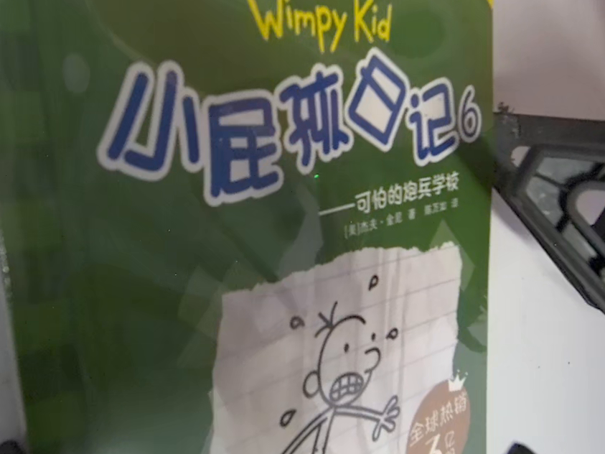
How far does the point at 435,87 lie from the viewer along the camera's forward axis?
0.144 metres

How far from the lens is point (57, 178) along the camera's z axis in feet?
0.267

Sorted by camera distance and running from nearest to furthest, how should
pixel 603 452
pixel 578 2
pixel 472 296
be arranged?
1. pixel 472 296
2. pixel 578 2
3. pixel 603 452

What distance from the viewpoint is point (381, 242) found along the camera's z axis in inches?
5.40

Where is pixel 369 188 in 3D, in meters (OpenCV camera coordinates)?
(0.017, -0.010, 0.130)

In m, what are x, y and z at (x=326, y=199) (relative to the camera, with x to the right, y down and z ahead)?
(0.005, -0.007, 0.120)

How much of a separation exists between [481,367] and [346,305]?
8.2 cm

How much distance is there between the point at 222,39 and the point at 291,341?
0.068 metres

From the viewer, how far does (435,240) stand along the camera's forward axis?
0.155 m

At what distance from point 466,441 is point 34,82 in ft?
0.590

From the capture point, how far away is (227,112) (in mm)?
99

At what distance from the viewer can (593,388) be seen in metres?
0.290

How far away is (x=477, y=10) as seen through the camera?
154mm

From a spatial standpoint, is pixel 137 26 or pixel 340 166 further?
pixel 340 166

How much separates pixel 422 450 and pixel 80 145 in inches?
5.62

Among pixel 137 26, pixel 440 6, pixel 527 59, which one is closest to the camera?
pixel 137 26

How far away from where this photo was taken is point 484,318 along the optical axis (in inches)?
7.23

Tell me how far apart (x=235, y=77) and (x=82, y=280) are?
48 millimetres

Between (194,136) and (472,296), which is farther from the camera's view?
(472,296)

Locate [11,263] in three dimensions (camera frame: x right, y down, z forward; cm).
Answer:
(-5.1, 0.6, 8.0)

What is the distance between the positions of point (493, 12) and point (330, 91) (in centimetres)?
9.4

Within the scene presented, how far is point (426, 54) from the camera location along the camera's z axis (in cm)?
14.0

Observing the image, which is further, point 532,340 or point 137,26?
point 532,340
